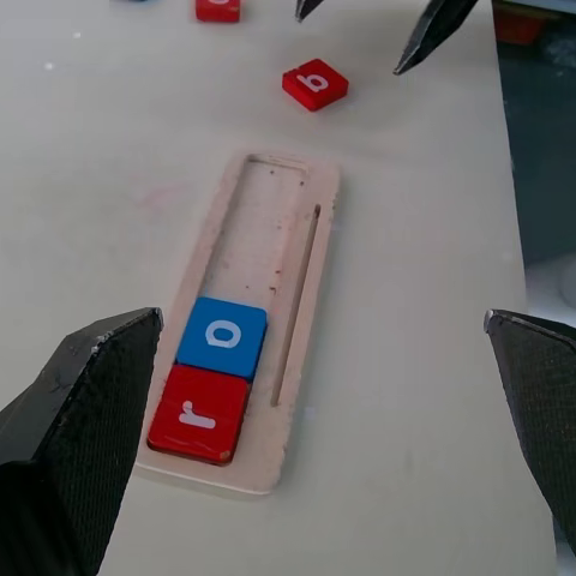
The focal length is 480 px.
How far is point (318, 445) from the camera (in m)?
0.179
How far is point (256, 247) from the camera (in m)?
0.220
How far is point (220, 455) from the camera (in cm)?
16.4
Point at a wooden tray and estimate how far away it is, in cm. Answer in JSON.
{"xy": [262, 245], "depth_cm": 22.1}
